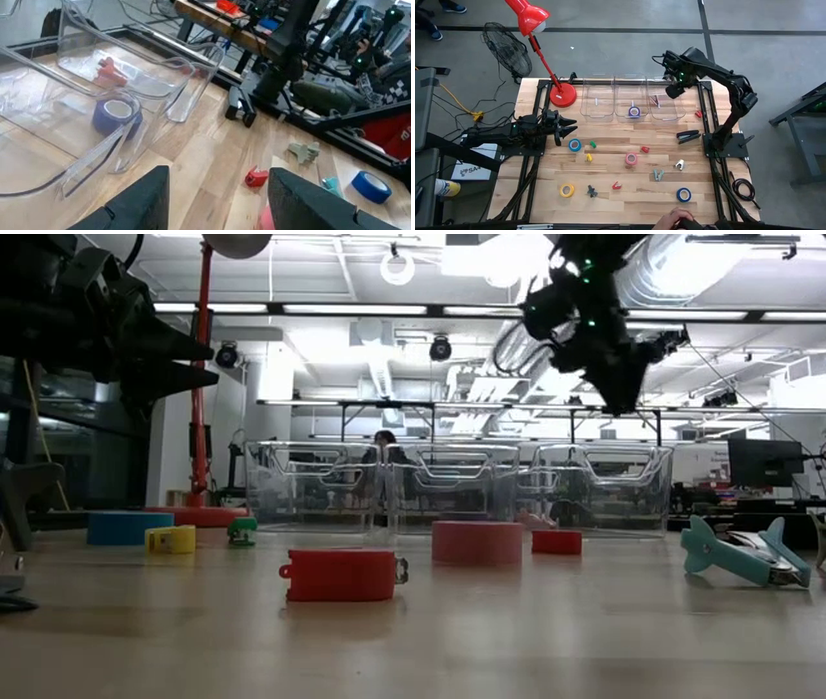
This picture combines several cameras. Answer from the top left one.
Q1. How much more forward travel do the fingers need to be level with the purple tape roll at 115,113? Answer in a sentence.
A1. Projected onto the approach axis, the distance from the fingertips to the purple tape roll at 115,113 comes to 30.0 cm.

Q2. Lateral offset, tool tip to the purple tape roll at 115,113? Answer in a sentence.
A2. The side-to-side move that centers the gripper on the purple tape roll at 115,113 is 10.9 cm to the left.

